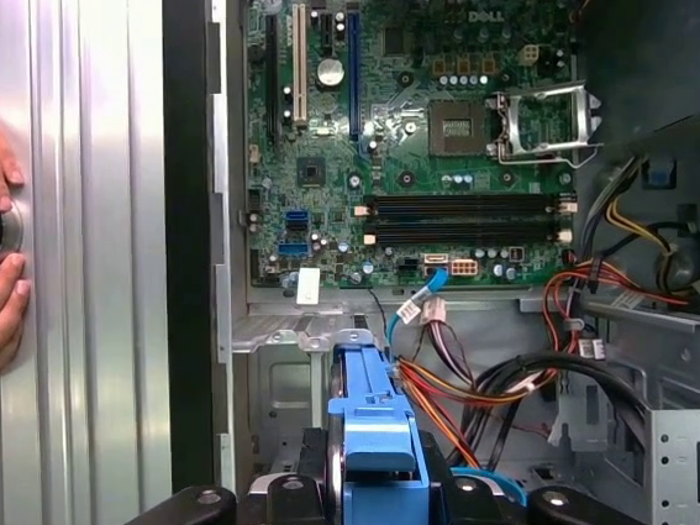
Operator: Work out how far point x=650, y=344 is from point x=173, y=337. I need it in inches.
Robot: 10.1 in.
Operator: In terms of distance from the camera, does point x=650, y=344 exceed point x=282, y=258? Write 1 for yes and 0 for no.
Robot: 0
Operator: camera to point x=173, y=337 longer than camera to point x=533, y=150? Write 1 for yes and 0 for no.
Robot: 0
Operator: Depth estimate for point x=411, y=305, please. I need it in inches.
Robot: 12.5 in.
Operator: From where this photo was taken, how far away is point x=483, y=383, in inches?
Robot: 13.0 in.
